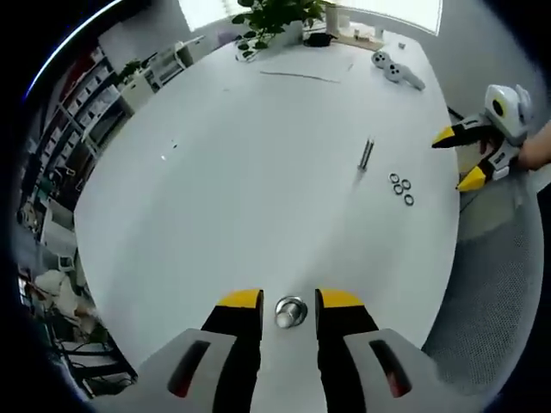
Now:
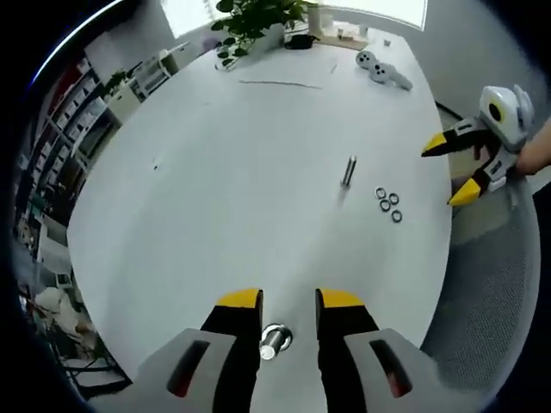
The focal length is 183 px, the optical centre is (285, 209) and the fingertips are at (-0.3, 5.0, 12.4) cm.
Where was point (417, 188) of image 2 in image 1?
[428, 176]
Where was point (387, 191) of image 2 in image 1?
[400, 177]
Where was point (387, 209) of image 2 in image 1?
[400, 193]
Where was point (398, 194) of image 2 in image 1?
[410, 180]
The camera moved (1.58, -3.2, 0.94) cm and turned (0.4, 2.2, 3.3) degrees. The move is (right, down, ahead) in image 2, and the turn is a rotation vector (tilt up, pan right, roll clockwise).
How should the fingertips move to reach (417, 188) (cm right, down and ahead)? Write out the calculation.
Match in image 1: (428, 176)
Lens distortion: too large to triangulate
Depth by eye ≈ 24.2 cm
Right of the camera ≈ 21.7 cm
Down from the camera ≈ -3.6 cm
From the fingertips = (right, down, depth) − fingertips = (21.7, -3.6, 24.2) − (-0.3, 5.0, 12.4) = (22.0, -8.6, 11.8) cm
Between the fingers? no
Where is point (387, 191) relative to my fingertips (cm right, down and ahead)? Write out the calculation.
Match in image 1: (400, 177)
Lens distortion: too large to triangulate
Depth by eye ≈ 24.7 cm
Right of the camera ≈ 15.5 cm
Down from the camera ≈ -2.8 cm
From the fingertips = (right, down, depth) − fingertips = (15.5, -2.8, 24.7) − (-0.3, 5.0, 12.4) = (15.8, -7.8, 12.3) cm
Between the fingers? no
